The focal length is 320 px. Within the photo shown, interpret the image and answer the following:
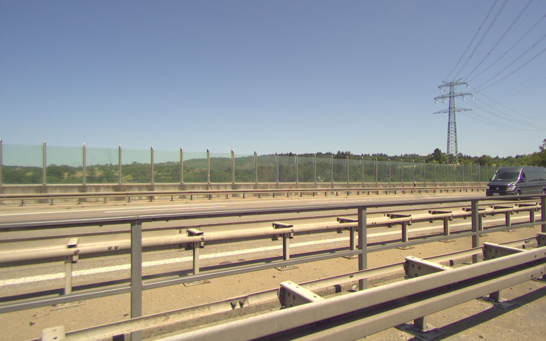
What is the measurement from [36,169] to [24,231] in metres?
12.4

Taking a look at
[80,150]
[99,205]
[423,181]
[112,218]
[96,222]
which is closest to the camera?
[96,222]

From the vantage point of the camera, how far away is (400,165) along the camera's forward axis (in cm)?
3512

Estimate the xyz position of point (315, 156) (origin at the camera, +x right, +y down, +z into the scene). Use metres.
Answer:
(3.84, -1.20, 29.13)

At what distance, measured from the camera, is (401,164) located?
3516cm

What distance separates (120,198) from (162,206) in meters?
6.07

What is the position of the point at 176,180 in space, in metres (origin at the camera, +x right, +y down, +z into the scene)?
(-6.89, 0.68, 22.94)

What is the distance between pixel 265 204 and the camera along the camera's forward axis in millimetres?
17267

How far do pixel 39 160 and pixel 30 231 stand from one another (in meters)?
12.4

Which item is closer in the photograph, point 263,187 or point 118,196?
point 118,196

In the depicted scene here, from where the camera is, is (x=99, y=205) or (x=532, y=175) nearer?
(x=99, y=205)

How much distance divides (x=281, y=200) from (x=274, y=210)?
23.5 feet

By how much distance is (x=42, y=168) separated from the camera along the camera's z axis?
1911 cm

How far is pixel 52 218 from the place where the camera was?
1151 centimetres

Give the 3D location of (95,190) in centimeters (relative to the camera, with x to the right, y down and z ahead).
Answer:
(-1055, 115, 1924)

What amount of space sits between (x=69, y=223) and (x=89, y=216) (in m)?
1.98

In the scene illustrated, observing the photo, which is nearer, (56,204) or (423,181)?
(56,204)

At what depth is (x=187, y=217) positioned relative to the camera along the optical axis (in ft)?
38.2

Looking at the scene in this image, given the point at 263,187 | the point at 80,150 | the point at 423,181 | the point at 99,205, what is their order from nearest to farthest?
the point at 99,205 < the point at 80,150 < the point at 263,187 < the point at 423,181

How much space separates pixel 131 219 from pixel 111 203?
28.8 ft

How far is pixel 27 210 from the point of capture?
1513cm

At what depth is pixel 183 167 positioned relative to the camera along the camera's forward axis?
75.8ft

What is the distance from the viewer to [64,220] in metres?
10.8
